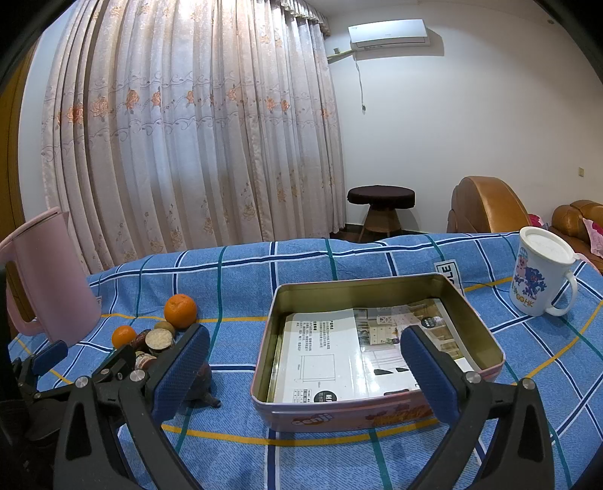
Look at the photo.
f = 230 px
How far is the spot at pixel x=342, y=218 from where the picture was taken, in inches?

roughly 95.3 in

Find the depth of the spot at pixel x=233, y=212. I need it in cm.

roughly 131.7 cm

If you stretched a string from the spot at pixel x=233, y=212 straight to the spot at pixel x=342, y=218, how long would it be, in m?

roughly 1.387 m

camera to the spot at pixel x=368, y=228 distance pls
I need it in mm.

roughly 1985 mm

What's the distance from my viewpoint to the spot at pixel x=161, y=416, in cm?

roughly 5.4 cm

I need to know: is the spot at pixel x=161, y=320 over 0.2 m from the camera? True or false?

true

